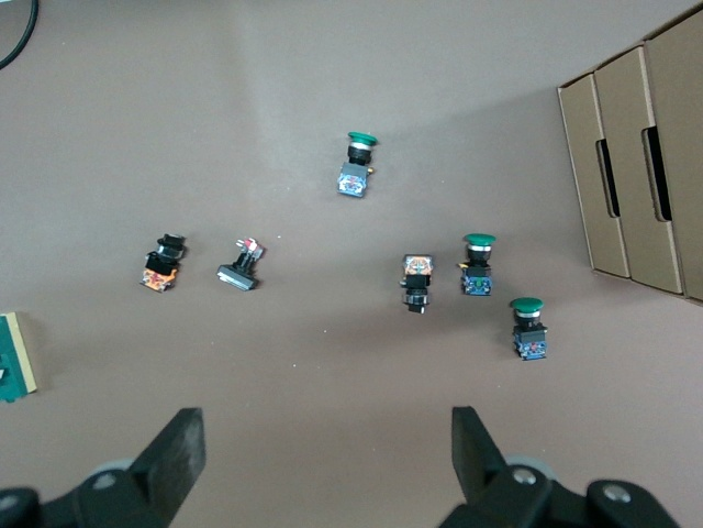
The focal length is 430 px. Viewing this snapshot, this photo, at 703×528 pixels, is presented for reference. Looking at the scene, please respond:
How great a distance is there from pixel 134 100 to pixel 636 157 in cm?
60.2

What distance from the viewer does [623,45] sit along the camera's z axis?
0.53 metres

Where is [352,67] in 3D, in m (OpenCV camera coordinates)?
(-0.003, -0.255, 0.545)

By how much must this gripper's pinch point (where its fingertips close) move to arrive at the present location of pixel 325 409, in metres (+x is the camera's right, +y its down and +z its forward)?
(-0.031, 0.149, 0.452)

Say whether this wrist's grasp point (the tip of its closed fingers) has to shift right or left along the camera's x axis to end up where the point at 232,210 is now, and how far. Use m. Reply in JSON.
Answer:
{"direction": "left", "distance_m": 0.156}

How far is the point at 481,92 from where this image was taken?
1.780ft

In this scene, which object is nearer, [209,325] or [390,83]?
[390,83]

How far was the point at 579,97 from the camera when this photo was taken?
0.50 m

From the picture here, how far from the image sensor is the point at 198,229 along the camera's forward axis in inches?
23.01

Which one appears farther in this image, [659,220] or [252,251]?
[252,251]

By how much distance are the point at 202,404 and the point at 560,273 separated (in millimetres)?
541

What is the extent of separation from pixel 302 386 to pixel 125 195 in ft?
1.19

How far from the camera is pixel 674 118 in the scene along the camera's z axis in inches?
14.14

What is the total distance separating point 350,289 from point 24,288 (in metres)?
0.47

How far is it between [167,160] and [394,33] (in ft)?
1.12

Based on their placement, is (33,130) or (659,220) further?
(33,130)

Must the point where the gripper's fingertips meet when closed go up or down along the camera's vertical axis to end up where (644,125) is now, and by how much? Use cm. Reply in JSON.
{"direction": "up", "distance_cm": 19.1}

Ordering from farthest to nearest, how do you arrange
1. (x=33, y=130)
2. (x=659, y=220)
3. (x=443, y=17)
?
(x=33, y=130) > (x=443, y=17) > (x=659, y=220)

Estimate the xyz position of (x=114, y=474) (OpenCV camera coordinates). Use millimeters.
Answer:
(-63, 55, 110)

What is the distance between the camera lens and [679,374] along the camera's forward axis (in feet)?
1.92

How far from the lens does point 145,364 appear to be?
2.027ft

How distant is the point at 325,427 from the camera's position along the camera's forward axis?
62.0 centimetres

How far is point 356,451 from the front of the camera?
624 mm

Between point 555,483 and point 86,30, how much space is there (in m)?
0.70

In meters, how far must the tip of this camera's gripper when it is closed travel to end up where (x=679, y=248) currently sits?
0.39

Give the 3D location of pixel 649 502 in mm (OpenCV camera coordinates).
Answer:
(66, 53, 94)

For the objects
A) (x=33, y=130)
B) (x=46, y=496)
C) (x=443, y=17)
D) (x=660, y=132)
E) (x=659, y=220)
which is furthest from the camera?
(x=46, y=496)
